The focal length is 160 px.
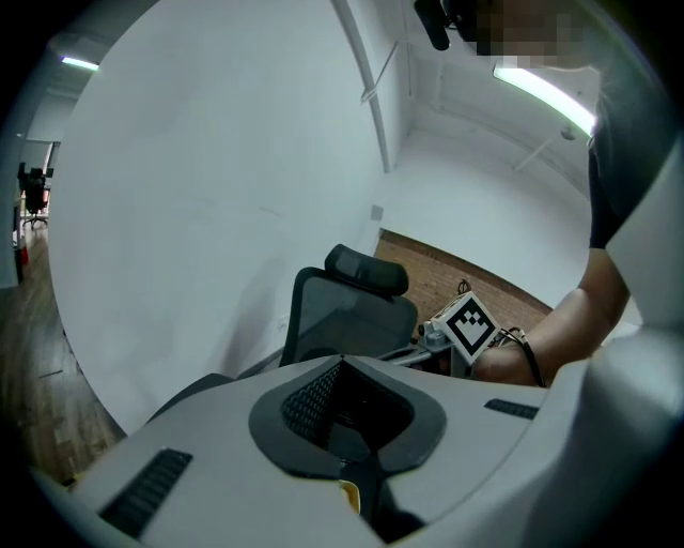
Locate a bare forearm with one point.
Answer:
(573, 321)

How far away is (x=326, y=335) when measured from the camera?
55.3 cm

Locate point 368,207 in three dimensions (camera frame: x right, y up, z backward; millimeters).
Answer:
(324, 798, -1763)

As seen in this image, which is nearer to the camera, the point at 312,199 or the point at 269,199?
the point at 269,199

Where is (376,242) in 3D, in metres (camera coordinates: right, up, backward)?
(0.513, 0.475, -2.204)

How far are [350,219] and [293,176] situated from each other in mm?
842

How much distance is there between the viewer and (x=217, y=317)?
0.564m

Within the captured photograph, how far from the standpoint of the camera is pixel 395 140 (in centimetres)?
150.3

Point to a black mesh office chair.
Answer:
[348,313]

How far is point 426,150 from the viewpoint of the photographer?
1.741 m

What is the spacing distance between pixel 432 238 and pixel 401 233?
410 millimetres

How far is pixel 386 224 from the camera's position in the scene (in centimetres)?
203.5

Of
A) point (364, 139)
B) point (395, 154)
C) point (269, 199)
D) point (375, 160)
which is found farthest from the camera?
point (395, 154)

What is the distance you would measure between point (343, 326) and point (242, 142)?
0.721 m

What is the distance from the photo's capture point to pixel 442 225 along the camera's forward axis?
1.830 m

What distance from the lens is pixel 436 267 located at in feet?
6.730

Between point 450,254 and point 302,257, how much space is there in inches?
75.19

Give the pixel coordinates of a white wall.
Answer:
(191, 213)

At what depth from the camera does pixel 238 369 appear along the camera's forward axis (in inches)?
31.03
